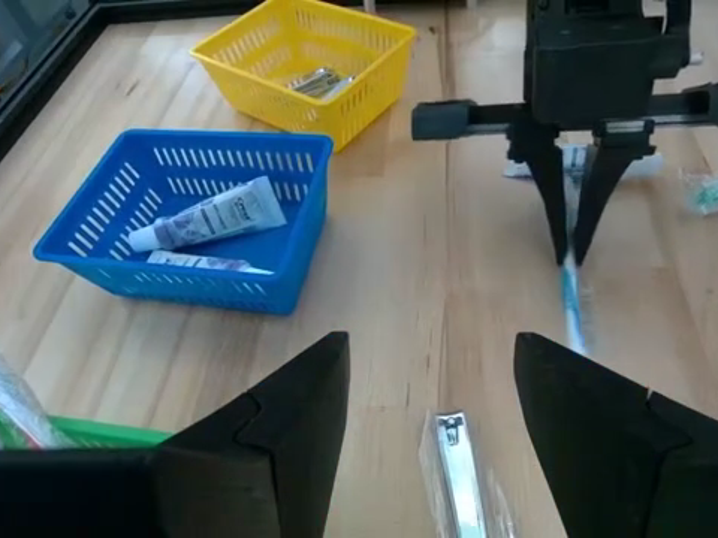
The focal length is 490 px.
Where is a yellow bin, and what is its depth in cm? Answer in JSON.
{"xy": [356, 90], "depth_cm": 34.8}
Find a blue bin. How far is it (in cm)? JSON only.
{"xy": [105, 238], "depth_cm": 31.1}
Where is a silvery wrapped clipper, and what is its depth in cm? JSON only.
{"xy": [455, 464], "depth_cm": 22.9}
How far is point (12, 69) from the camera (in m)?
2.23
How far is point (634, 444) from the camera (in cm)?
6.2
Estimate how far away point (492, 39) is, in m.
0.46
